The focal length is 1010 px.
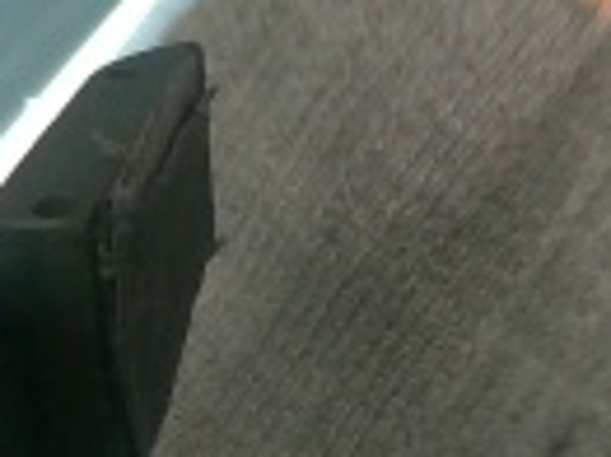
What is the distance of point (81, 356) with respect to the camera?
7.8cm

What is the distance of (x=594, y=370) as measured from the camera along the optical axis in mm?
142

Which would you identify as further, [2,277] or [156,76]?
[156,76]

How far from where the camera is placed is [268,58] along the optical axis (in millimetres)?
150

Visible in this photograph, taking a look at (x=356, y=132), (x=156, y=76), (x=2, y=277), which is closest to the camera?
(x=2, y=277)

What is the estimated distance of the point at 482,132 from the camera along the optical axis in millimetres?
142

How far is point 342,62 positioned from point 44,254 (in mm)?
79

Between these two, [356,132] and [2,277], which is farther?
[356,132]

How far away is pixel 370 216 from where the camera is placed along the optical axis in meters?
0.145

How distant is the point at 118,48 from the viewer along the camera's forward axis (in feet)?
0.518

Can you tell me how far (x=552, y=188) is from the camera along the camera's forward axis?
0.143m

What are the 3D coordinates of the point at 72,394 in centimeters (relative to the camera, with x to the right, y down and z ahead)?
(-1.7, 1.2, 8.0)

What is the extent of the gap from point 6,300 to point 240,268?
0.069 metres

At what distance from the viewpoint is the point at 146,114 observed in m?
0.092

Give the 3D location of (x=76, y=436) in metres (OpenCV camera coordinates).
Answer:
(-0.017, 0.016, 0.081)

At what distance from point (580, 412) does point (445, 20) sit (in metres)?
0.059

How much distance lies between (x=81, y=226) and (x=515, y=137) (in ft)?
0.270

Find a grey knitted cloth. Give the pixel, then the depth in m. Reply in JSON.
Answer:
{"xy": [459, 352], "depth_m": 0.144}
